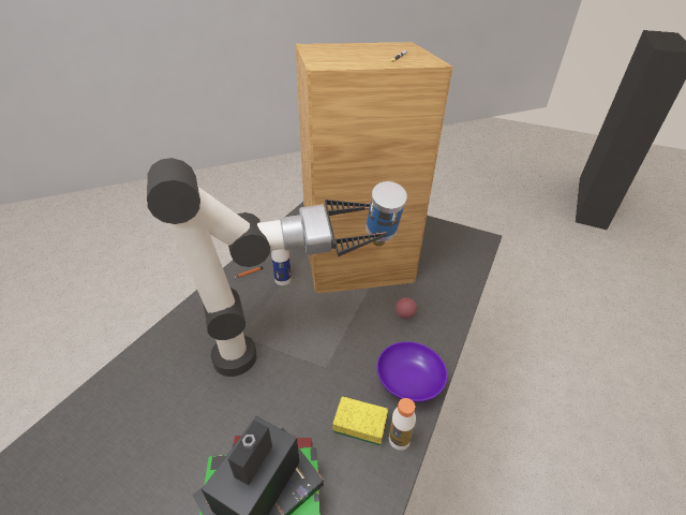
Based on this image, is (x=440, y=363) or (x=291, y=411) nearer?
(x=291, y=411)

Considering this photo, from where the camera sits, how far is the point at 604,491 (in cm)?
151.7

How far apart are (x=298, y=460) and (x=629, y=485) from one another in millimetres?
1589

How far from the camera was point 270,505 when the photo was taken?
59.8cm

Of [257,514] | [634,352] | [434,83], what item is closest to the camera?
[257,514]

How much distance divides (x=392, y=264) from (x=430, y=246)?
258 mm

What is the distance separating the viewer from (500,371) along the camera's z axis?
194.3 centimetres

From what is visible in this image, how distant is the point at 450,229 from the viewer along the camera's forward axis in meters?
1.370

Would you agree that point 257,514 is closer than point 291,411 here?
Yes

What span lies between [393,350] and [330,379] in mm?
162

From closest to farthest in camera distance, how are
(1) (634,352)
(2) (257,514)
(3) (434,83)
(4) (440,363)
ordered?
(2) (257,514), (3) (434,83), (4) (440,363), (1) (634,352)

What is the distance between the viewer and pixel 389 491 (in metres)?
0.704

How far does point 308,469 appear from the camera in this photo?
0.656 metres

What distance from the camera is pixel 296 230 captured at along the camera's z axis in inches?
30.28

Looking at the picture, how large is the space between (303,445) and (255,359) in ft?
0.814

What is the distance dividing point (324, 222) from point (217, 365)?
1.321 ft

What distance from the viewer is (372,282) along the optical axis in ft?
3.659

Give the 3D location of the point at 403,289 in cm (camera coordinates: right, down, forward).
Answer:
(17.4, 9.1, 112.4)

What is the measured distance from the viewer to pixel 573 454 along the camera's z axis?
5.345 ft

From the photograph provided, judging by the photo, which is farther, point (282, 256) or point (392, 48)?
point (282, 256)

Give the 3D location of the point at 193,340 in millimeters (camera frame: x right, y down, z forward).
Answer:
(-369, 205, 965)

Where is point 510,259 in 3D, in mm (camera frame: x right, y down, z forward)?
(1138, 11, 2656)

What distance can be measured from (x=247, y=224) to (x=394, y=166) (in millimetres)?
369
